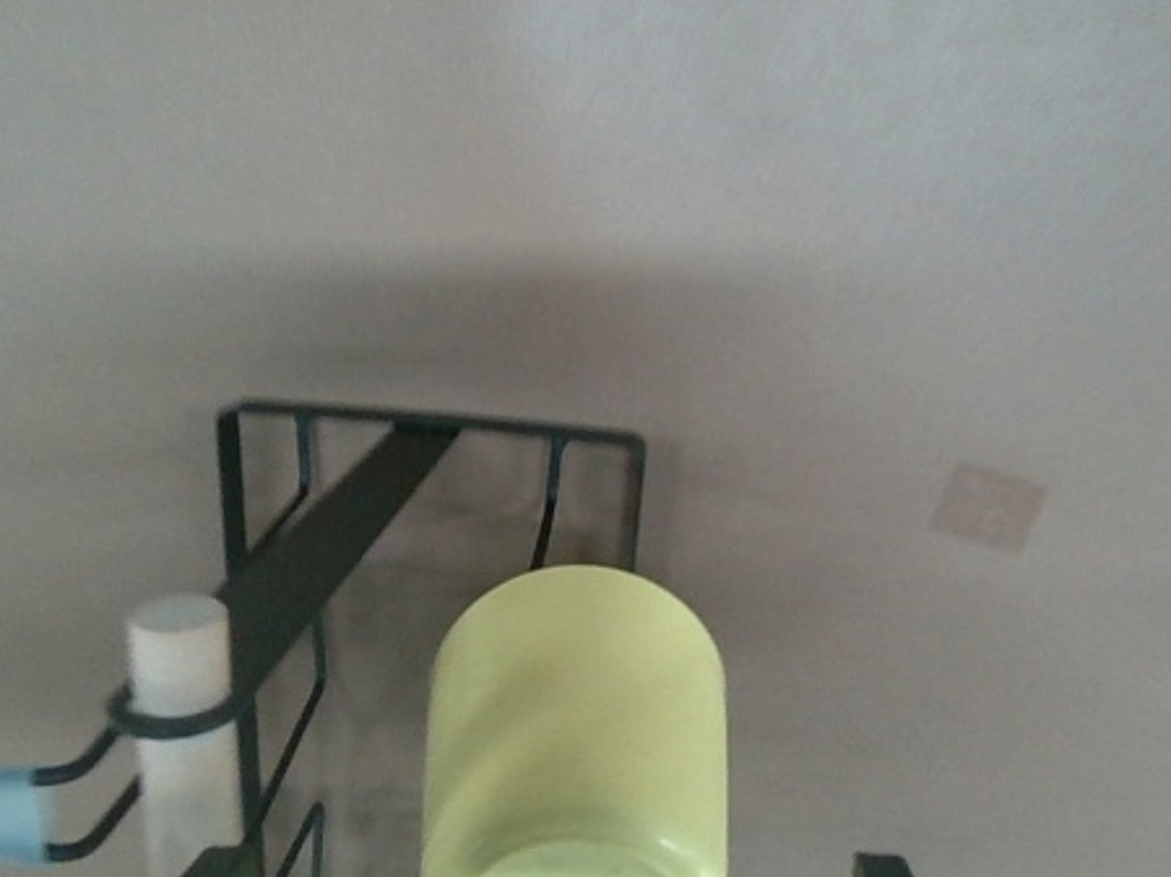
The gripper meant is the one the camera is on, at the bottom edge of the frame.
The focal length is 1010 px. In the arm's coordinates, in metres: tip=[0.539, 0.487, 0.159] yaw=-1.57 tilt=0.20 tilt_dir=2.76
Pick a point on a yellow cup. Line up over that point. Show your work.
Yellow cup: at (573, 779)
Where the gripper would land: (591, 740)
Offset right in the picture ≈ -0.003 m
Offset up in the picture ≈ -0.004 m
Picture right, in the arm's axes = (cos(yaw), sin(yaw)) = (cos(-1.57), sin(-1.57)) = (0.001, -1.000)
Picture up, in the arm's axes = (-sin(yaw), cos(yaw)) = (1.000, 0.001)
Move = offset right × picture right + offset up × picture up = -0.003 × (0.001, -1.000) + (-0.004) × (1.000, 0.001) = (-0.004, 0.003) m
New position = tip + move = (0.539, 0.487) + (-0.004, 0.003) = (0.535, 0.490) m
Length of the move = √((-0.004)² + 0.003²) = 0.005 m
Lined up already (within 0.02 m)? 0.005 < 0.02, so yes
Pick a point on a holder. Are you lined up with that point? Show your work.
Holder: at (433, 433)
Where the gripper would land: (591, 740)
Offset right in the picture ≈ -0.058 m
Offset up in the picture ≈ 0.039 m
Picture right, in the arm's axes = (cos(yaw), sin(yaw)) = (cos(-1.57), sin(-1.57)) = (0.001, -1.000)
Picture up, in the arm's axes = (-sin(yaw), cos(yaw)) = (1.000, 0.001)
Move = offset right × picture right + offset up × picture up = -0.058 × (0.001, -1.000) + 0.039 × (1.000, 0.001) = (0.039, 0.058) m
New position = tip + move = (0.539, 0.487) + (0.039, 0.058) = (0.578, 0.545) m
Length of the move = √(0.039² + 0.058²) = 0.070 m
Lined up (within 0.02 m)? 0.070 ≥ 0.02, so no
